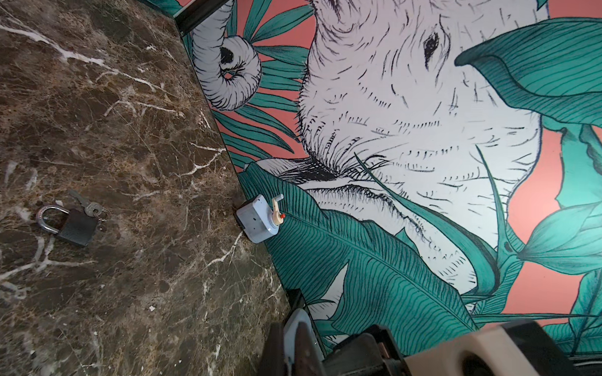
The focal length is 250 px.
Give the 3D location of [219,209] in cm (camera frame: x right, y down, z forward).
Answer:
(-16.8, 4.1, 49.8)

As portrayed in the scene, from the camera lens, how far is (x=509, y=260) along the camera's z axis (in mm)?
555

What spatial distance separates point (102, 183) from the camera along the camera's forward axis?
304mm

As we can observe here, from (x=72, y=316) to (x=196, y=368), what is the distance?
7.05 inches

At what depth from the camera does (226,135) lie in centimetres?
66.8

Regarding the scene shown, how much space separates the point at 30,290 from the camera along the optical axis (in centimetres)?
21.4

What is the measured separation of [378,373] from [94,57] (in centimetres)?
49.3

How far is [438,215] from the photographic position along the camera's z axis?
572 mm

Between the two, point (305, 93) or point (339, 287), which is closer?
point (305, 93)

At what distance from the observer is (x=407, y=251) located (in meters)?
0.608

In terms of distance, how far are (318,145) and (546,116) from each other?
42.7cm

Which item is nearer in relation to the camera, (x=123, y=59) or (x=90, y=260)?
(x=90, y=260)

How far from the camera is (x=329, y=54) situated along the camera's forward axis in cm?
56.5

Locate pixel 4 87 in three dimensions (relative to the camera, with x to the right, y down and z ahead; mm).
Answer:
(-309, -98, 242)

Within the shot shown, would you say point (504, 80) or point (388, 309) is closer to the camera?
point (504, 80)

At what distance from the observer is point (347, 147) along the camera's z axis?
0.594 meters

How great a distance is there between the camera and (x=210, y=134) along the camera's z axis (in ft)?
1.806

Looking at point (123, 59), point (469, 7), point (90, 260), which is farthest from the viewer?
point (469, 7)

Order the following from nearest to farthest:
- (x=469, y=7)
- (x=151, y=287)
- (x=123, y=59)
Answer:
(x=151, y=287), (x=123, y=59), (x=469, y=7)

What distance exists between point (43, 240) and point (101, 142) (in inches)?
5.36

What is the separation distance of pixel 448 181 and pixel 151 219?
57.2 cm

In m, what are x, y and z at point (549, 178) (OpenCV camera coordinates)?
(0.472, -0.016, 0.504)

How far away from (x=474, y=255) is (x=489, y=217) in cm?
8.7
